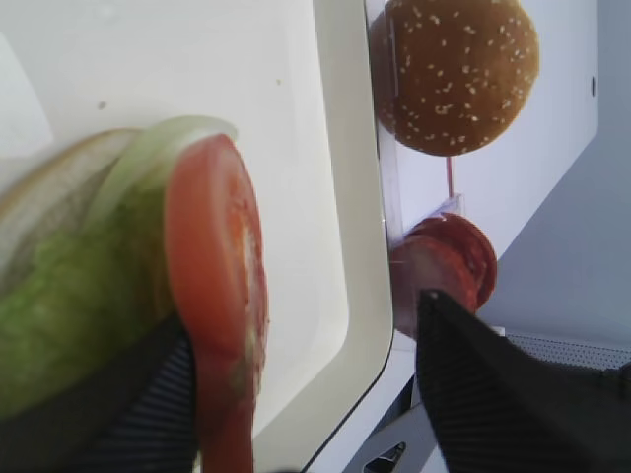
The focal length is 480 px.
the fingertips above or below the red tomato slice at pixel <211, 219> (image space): below
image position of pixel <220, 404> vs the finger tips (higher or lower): lower
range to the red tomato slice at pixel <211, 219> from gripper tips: 4 centimeters
